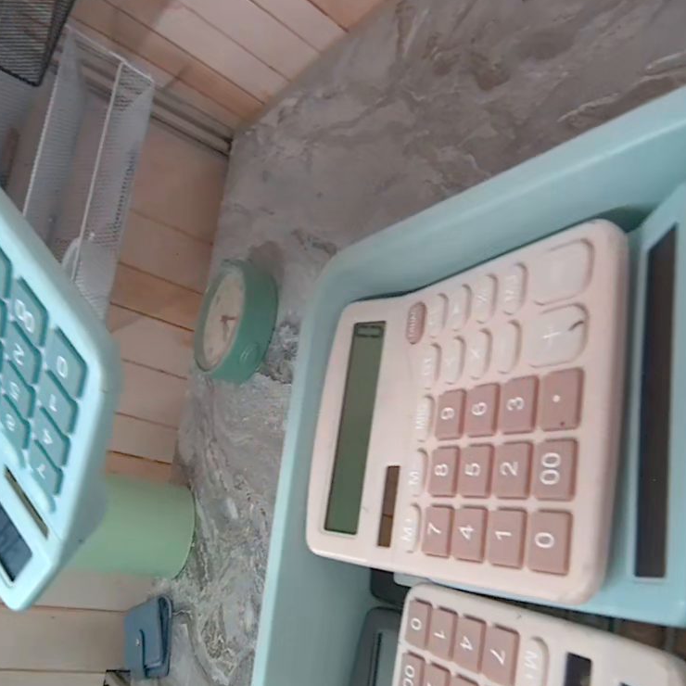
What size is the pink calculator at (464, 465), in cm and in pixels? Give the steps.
Physical size ≈ 12.0 cm
Opposite edges: (450, 582), (491, 261)
Size in the image = √((491 − 450)² + (582 − 261)²) = 324 px
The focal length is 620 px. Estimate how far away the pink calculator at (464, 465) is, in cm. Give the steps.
Distance = focal length × physical size / size in the image = 620 × 12.0 / 324 = 23.0 cm
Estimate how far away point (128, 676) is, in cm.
81.7
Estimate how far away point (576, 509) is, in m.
0.193
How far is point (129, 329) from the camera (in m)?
0.847
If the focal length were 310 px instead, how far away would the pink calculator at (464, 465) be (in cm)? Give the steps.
Distance = focal length × physical size / size in the image = 310 × 12.0 / 324 = 11.5 cm
